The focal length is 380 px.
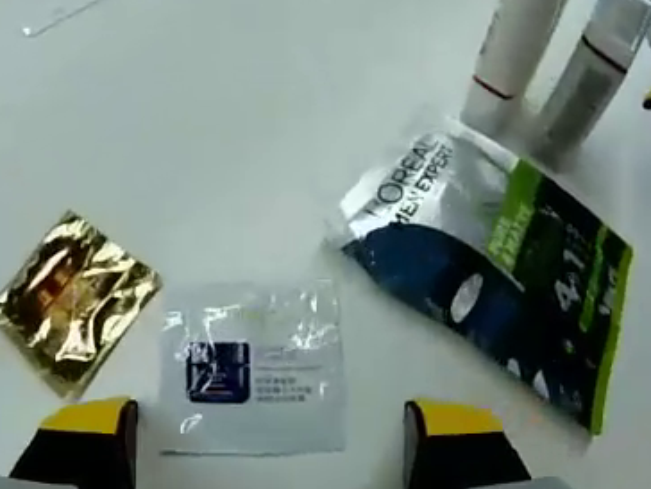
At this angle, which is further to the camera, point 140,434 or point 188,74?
point 188,74

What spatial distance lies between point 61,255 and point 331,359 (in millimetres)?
123

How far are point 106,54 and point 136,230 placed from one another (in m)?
0.162

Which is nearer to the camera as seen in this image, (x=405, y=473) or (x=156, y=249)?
(x=405, y=473)

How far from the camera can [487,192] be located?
179 millimetres

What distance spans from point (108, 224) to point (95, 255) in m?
0.016

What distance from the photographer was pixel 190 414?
11.6 centimetres

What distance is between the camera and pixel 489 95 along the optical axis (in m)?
0.183

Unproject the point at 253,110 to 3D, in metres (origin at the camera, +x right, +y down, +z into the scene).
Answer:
(-0.038, -0.073, 0.193)

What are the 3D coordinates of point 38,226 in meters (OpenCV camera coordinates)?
(-0.134, -0.008, 0.141)

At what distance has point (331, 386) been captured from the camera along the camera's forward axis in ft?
0.423

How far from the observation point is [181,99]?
0.631 ft

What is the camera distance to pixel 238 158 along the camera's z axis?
0.175m

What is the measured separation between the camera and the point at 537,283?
157 mm

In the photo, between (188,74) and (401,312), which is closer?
(401,312)

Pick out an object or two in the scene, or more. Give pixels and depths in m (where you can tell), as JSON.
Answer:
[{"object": "blue label", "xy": [219, 373], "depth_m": 0.125}, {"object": "pump bottle", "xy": [600, 56]}, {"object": "round white table", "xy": [226, 74], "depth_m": 0.208}, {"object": "gold foil sachet", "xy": [74, 296], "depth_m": 0.129}]

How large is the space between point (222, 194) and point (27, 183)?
11.0 centimetres

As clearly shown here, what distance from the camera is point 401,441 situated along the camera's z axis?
0.121 metres
